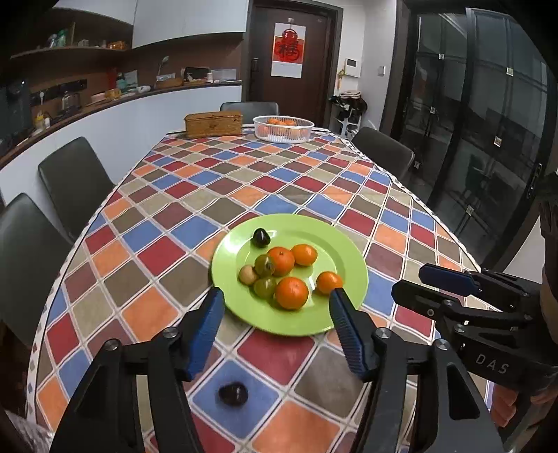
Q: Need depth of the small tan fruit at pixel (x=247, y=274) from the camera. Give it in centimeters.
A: about 26.1 cm
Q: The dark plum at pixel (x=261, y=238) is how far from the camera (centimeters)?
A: about 31.9 cm
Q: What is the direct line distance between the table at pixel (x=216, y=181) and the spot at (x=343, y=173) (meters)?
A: about 0.367 m
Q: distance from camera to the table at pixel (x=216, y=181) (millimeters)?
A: about 497 mm
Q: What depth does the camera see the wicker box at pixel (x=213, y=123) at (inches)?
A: about 31.0 in
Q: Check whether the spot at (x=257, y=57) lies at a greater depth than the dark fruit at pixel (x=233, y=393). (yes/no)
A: yes
